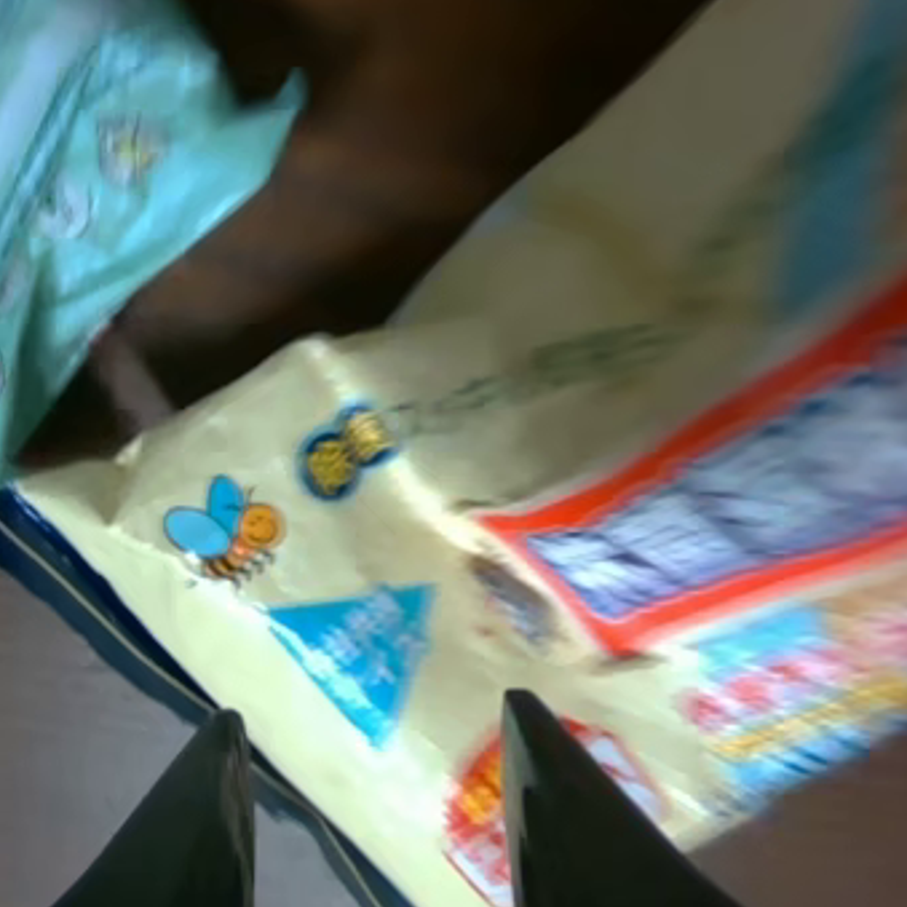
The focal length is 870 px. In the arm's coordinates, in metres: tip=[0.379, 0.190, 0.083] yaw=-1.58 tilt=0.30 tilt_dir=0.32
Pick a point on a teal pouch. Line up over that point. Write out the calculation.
Teal pouch: pixel (62, 151)
Going straight down, the gripper lands at: (380, 616)
Offset right in the picture ≈ -0.053 m
Offset up in the picture ≈ 0.078 m
Picture right, in the arm's axes = (cos(yaw), sin(yaw)) = (cos(-1.58), sin(-1.58)) = (-0.009, -1.000)
Picture up, in the arm's axes = (-sin(yaw), cos(yaw)) = (1.000, -0.009)
Move = offset right × picture right + offset up × picture up = -0.053 × (-0.009, -1.000) + 0.078 × (1.000, -0.009) = (0.078, 0.052) m
New position = tip + move = (0.379, 0.190) + (0.078, 0.052) = (0.457, 0.242) m
Length of the move = √(0.078² + 0.052²) = 0.094 m
Lined up to begin with (within 0.02 m)? 0.094 ≥ 0.02, so no
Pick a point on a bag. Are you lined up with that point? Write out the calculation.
Bag: pixel (758, 437)
Going straight down, the gripper lands at: (380, 616)
Offset right in the picture ≈ 0.055 m
Offset up in the picture ≈ 0.034 m
Picture right, in the arm's axes = (cos(yaw), sin(yaw)) = (cos(-1.58), sin(-1.58)) = (-0.009, -1.000)
Picture up, in the arm's axes = (-sin(yaw), cos(yaw)) = (1.000, -0.009)
Move = offset right × picture right + offset up × picture up = 0.055 × (-0.009, -1.000) + 0.034 × (1.000, -0.009) = (0.034, -0.055) m
New position = tip + move = (0.379, 0.190) + (0.034, -0.055) = (0.413, 0.135) m
Length of the move = √(0.034² + (-0.055)²) = 0.065 m
Lined up (within 0.02 m)? 0.065 ≥ 0.02, so no
